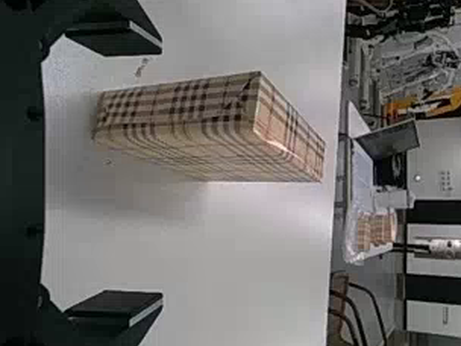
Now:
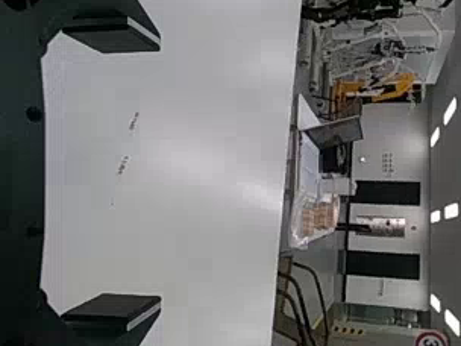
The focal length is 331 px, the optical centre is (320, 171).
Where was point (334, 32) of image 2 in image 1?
[383, 51]
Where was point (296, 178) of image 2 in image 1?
[349, 188]
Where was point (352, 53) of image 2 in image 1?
[402, 68]
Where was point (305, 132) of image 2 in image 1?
[357, 141]
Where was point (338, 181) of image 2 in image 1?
[394, 194]
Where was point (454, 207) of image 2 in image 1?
out of view
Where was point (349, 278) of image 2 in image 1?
[410, 304]
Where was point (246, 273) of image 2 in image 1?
[292, 281]
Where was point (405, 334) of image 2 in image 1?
out of view
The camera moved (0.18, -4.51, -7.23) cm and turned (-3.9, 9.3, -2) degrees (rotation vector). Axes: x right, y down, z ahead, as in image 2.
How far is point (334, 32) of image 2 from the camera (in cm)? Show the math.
Match in image 1: (383, 51)
Lens distortion: small
Corrected for the turn = (383, 51) rotated by (3.9, -9.3, 2) degrees = (334, 29)
Shift in y = 29 − 32 = -3 px, too small to triangulate
Depth by eye ≈ 519.0 cm
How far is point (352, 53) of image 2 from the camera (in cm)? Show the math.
Match in image 1: (402, 68)
Lens distortion: small
Corrected for the turn = (402, 68) rotated by (3.9, -9.3, 2) degrees = (352, 48)
Shift in y = 48 − 53 = -5 px, too small to triangulate
Depth by eye ≈ 538.0 cm
